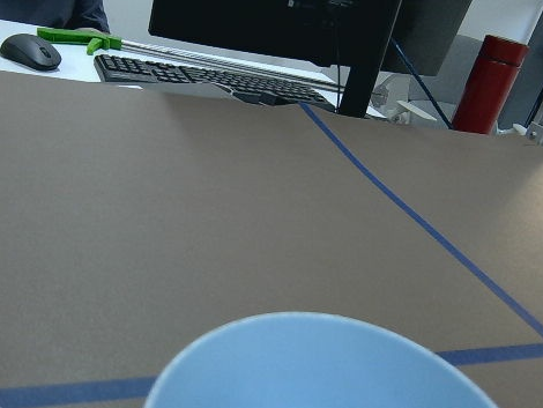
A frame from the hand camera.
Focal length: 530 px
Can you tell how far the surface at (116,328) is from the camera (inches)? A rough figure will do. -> 9 in
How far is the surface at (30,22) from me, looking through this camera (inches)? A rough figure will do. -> 49 in
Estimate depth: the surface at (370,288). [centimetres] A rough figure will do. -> 32 cm
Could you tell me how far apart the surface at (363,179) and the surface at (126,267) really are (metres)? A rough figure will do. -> 0.26 m
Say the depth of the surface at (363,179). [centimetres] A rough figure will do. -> 48 cm
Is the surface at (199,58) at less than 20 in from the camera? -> nope
